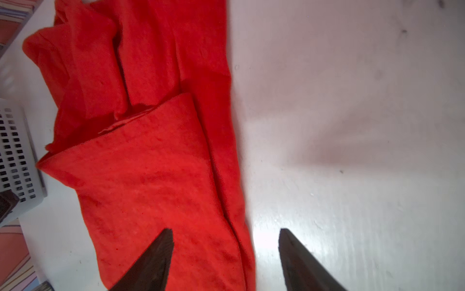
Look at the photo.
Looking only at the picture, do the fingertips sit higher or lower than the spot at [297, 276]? higher
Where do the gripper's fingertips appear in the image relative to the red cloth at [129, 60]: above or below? below
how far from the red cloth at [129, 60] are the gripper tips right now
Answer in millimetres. 160 millimeters
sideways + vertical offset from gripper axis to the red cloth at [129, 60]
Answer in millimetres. 85 millimeters to the left; 85 millimeters up
